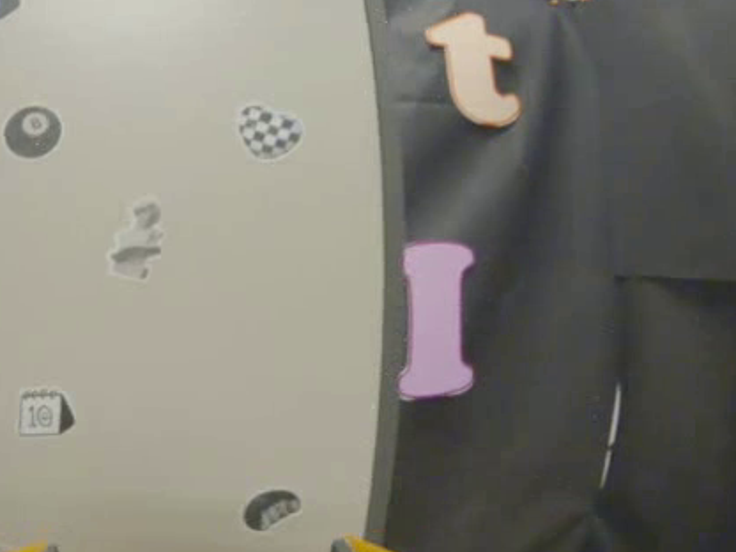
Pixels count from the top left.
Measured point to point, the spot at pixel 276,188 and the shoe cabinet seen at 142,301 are 132 mm apart.
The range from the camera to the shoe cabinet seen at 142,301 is 366 mm.
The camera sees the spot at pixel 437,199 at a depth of 1081 mm.
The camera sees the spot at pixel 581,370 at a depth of 1122 mm.
